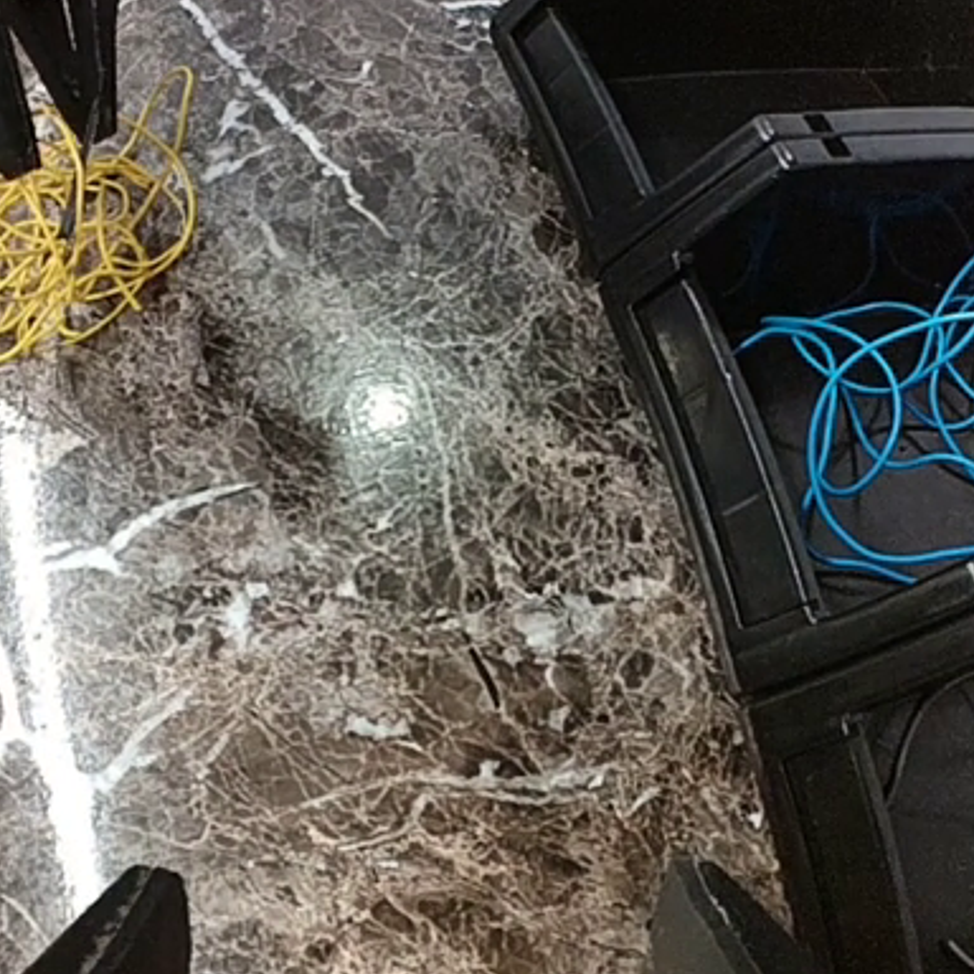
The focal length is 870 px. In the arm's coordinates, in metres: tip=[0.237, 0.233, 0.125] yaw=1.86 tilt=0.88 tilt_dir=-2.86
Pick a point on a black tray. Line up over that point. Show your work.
Black tray: pixel (708, 470)
Spot straight below the gripper: (414, 879)
Error right in the image: about 0.072 m
Error up in the image: about 0.094 m
Image right, in the arm's axes = (cos(yaw), sin(yaw)) = (cos(1.86), sin(1.86)) = (-0.285, 0.958)
Image up, in the arm's axes = (-sin(yaw), cos(yaw)) = (-0.958, -0.285)
Move = error right * image right + error up * image up = 0.072 * (-0.285, 0.958) + 0.094 * (-0.958, -0.285) = (-0.111, 0.042) m
New position = tip + move = (0.237, 0.233) + (-0.111, 0.042) = (0.126, 0.275) m
Length of the move = sqrt((-0.111)^2 + 0.042^2) = 0.119 m
Lined up before moving (within 0.02 m)? 0.119 >= 0.02, so no
